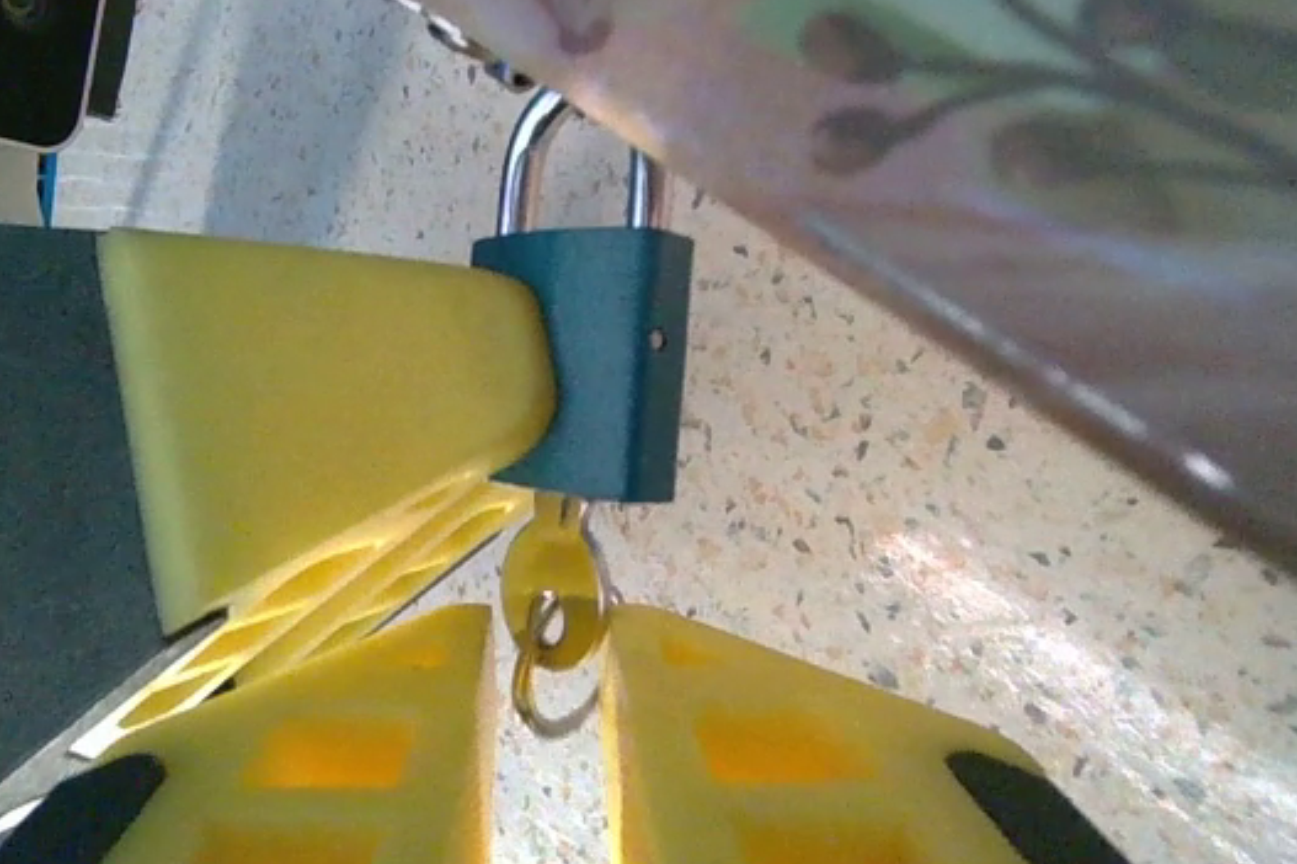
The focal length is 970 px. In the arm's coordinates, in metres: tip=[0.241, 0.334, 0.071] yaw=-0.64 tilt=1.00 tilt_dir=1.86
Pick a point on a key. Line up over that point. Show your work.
Key: at (552, 609)
Spot straight below the gripper: (899, 564)
Error right in the image ≈ 0.001 m
Error up in the image ≈ 0.005 m (measured in the arm's xy plane; from this camera angle, the point appears below the landing spot)
Image right, in the arm's axes = (cos(yaw), sin(yaw)) = (cos(-0.64), sin(-0.64)) = (0.802, -0.597)
Image up, in the arm's axes = (-sin(yaw), cos(yaw)) = (0.597, 0.802)
Move = error right × image right + error up × image up = 0.001 × (0.802, -0.597) + 0.005 × (0.597, 0.802) = (0.004, 0.003) m
Target = tip + move = (0.241, 0.334) + (0.004, 0.003) = (0.245, 0.337) m
Length of the move = √(0.004² + 0.003²) = 0.005 m
Already lined up (within 0.02 m)? 0.005 < 0.02, so yes
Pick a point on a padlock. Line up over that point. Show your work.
Padlock: at (609, 358)
Spot straight below the gripper: (899, 564)
Error right in the image ≈ 0.010 m (measured in the arm's xy plane; from this camera angle, the point appears left of the landing spot)
Error up in the image ≈ 0.029 m
Image right, in the arm's axes = (cos(yaw), sin(yaw)) = (cos(-0.64), sin(-0.64)) = (0.802, -0.597)
Image up, in the arm's axes = (-sin(yaw), cos(yaw)) = (0.597, 0.802)
Move = error right × image right + error up × image up = 0.010 × (0.802, -0.597) + 0.029 × (0.597, 0.802) = (0.025, 0.017) m
Target = tip + move = (0.241, 0.334) + (0.025, 0.017) = (0.266, 0.351) m
Length of the move = √(0.025² + 0.017²) = 0.030 m
Already lined up (within 0.02 m)? 0.030 ≥ 0.02, so no
